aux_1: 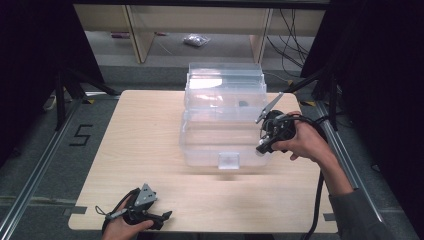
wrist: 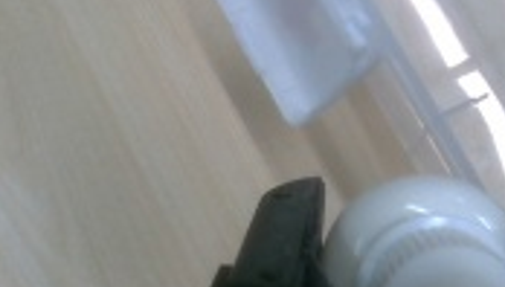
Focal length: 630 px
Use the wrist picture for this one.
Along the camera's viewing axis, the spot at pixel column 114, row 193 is 29 cm out.
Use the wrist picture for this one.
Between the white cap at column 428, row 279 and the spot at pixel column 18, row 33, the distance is 27 cm.
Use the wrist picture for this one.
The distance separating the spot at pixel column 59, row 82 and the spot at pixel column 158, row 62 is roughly 4 cm.
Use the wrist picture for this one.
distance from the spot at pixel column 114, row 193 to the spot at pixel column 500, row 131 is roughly 18 cm
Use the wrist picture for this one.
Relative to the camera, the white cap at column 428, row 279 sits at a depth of 7 cm.
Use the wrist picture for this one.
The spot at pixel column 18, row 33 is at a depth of 31 cm.
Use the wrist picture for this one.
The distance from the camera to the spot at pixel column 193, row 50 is 30 cm.
